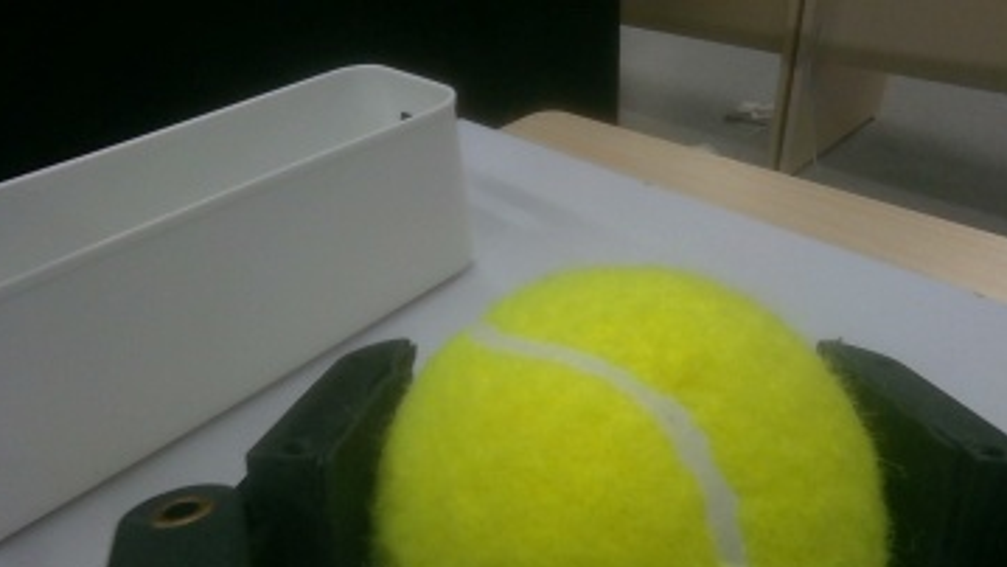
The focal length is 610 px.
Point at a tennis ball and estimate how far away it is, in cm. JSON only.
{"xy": [629, 506], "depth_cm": 6.0}
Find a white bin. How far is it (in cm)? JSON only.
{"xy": [183, 259], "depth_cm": 22.9}
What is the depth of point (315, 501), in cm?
6.6
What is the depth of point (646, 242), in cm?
34.9
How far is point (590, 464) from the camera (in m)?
0.06
